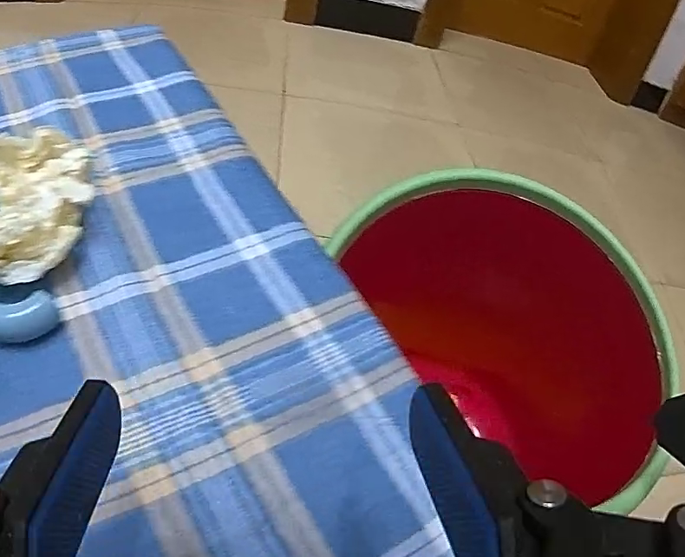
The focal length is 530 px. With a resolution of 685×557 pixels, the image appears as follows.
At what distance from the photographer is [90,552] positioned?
14.8 centimetres

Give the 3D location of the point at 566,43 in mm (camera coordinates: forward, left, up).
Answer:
(1971, -983, 967)

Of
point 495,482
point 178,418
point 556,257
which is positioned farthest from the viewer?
point 556,257

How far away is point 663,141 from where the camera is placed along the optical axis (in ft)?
6.007

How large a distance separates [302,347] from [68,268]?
0.361ft

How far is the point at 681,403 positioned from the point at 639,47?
7.109ft

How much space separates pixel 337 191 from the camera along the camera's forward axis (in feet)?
3.773

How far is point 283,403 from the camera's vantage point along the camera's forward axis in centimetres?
20.2

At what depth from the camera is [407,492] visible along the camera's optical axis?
19.0cm

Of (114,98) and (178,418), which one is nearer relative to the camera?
(178,418)

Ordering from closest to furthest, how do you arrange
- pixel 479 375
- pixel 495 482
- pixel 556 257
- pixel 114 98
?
pixel 495 482
pixel 114 98
pixel 556 257
pixel 479 375

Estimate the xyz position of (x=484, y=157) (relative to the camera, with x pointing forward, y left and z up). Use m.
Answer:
(1.379, -0.387, 0.319)

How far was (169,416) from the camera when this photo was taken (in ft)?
0.614

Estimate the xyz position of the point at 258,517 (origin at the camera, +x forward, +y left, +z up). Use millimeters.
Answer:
(172, 27, -84)

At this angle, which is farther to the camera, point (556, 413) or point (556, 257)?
point (556, 413)

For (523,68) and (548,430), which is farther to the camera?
(523,68)

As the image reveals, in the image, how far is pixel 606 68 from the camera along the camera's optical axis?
194.9 centimetres

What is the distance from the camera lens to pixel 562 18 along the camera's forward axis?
187.9 cm

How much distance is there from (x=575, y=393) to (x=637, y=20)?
79.42 inches

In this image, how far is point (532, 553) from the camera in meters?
0.072

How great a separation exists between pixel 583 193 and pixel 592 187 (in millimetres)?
69

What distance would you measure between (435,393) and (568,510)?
43 mm
